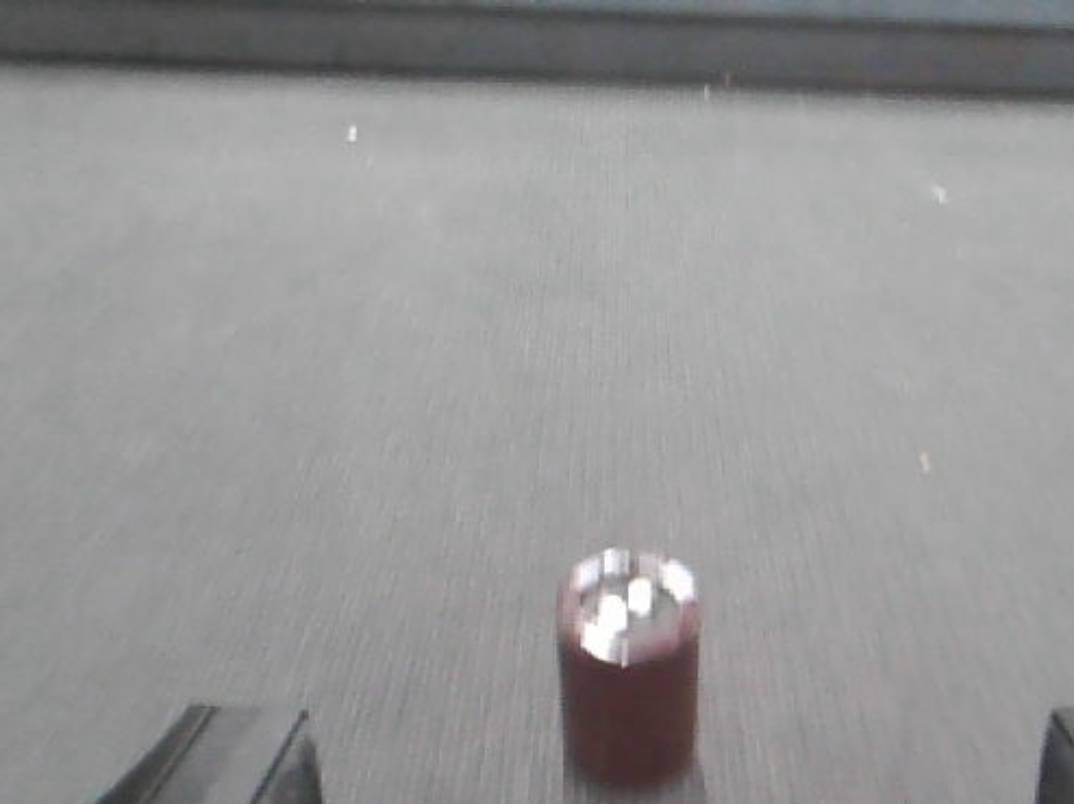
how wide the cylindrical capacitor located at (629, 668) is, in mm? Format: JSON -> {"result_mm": 28}
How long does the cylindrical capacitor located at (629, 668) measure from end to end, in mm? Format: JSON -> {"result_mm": 53}
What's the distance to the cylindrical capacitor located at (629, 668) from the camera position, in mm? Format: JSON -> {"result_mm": 211}
